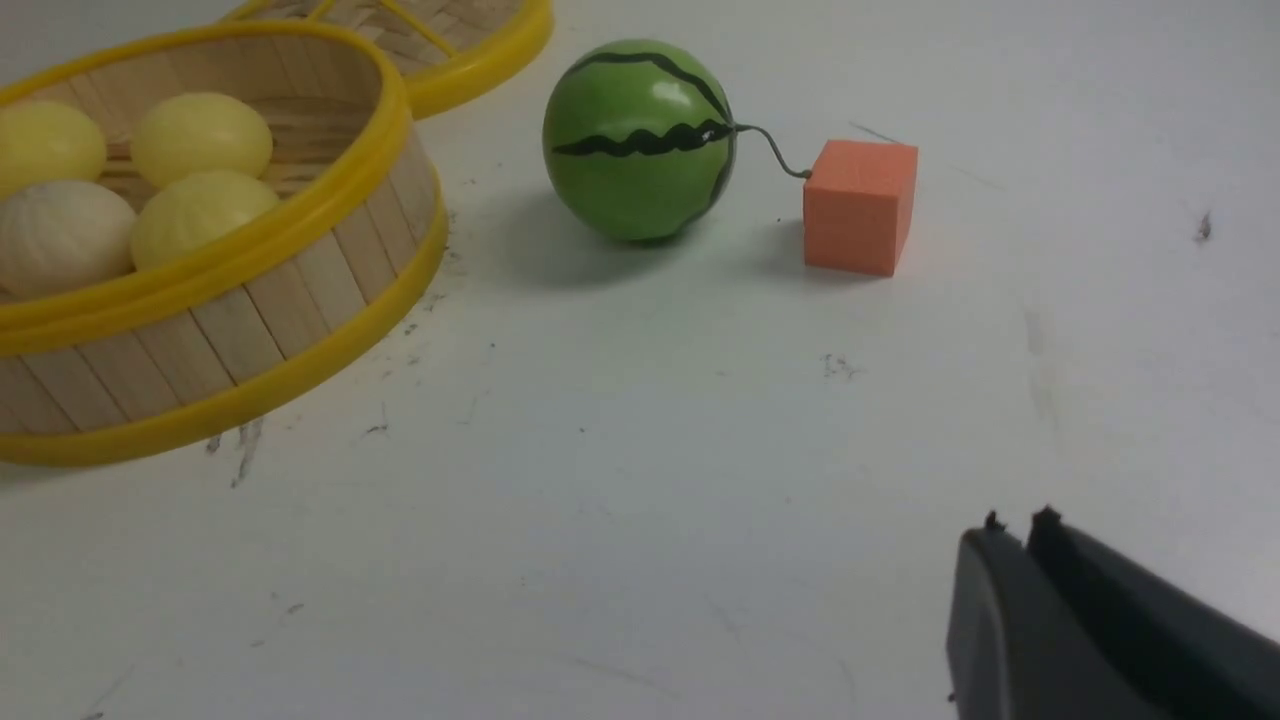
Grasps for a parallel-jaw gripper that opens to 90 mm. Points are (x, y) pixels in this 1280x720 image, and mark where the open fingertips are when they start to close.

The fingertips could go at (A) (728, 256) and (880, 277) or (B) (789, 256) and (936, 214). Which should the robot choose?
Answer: B

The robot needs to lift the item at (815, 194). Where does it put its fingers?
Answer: [[787, 221], [939, 238]]

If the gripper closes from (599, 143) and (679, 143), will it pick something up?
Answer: No

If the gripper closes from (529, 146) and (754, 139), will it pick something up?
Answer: Yes

